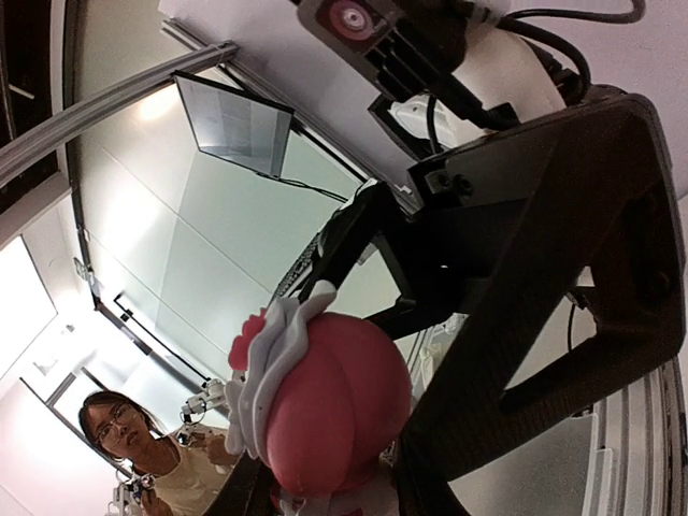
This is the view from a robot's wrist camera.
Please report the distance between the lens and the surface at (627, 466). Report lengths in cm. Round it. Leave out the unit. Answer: 25
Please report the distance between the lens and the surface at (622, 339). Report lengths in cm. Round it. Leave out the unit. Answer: 7
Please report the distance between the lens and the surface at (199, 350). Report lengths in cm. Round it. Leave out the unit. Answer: 299
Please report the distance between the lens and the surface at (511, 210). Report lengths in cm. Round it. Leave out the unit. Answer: 11
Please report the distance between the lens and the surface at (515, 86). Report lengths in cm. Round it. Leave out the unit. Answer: 10
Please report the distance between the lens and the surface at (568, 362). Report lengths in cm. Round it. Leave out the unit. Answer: 7
